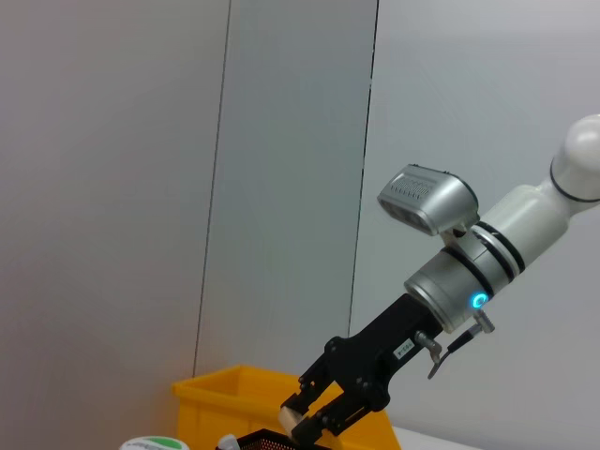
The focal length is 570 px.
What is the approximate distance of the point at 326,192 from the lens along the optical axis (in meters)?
0.923

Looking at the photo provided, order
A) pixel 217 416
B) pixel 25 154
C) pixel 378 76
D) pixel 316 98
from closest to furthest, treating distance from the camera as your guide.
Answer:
pixel 25 154 → pixel 217 416 → pixel 316 98 → pixel 378 76

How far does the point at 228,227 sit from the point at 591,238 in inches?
21.70

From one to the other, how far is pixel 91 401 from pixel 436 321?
0.335 metres

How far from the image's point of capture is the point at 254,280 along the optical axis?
766mm

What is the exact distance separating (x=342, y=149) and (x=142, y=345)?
501 millimetres

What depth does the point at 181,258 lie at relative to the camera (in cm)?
64.2

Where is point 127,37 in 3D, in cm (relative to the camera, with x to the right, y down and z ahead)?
(-16.1, -18.4, 55.6)

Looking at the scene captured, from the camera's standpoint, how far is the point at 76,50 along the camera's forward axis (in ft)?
1.667

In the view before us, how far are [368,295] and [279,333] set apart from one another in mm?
244

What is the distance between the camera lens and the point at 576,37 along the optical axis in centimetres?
89.1

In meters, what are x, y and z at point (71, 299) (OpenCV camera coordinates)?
(-0.202, 0.066, 0.525)

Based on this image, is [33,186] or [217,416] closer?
[33,186]

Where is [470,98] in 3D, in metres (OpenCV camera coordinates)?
(0.294, -0.214, 0.957)

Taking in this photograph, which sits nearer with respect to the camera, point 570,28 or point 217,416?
point 217,416

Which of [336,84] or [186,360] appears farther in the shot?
[336,84]

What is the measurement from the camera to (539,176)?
903 millimetres

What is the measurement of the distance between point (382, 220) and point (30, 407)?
26.16 inches

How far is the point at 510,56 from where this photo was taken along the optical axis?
3.062ft

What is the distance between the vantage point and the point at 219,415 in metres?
0.581

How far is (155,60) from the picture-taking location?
588mm

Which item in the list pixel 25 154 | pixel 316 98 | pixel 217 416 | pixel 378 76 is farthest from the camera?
pixel 378 76

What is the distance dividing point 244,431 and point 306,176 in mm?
412
